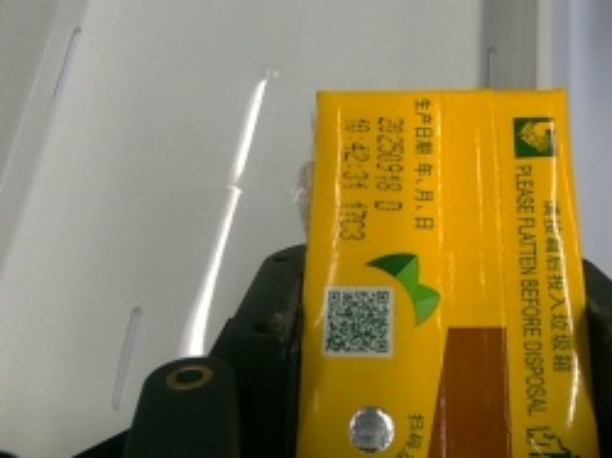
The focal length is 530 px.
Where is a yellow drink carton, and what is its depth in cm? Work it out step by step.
Position in the image: (446, 317)
Endpoints: (304, 306), (583, 306)
Apparent span = 583 - 304 = 279 px
Physical span: about 4.2 cm
Depth = focal length * physical span / apparent span = 530 * 4.2 / 279 = 8.0 cm
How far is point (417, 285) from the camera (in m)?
0.08
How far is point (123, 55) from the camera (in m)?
0.22
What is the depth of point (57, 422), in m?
0.18
